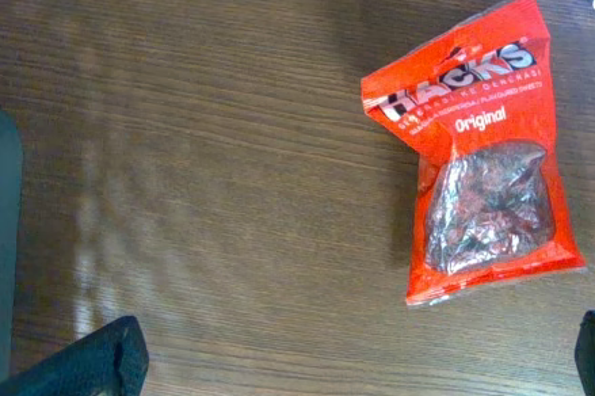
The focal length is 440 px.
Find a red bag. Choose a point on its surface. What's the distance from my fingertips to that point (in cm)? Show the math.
Where the fingertips would meet: pixel (359, 338), depth ≈ 9.5 cm
Red bag: pixel (461, 98), depth ≈ 22.5 cm
Forward = object depth - fingertip depth = 22.5 - 9.5 = 13.0 cm
Right of the fingertips ≈ 5.1 cm
Down from the fingertips ≈ -7.7 cm
Total distance = sqrt(forward^2 + right^2 + down^2) = sqrt(13.0^2 + 5.1^2 + (-7.7)^2) = 15.9 cm
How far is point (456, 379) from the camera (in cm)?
29.8
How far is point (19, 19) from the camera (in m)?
0.287
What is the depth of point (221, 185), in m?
0.292
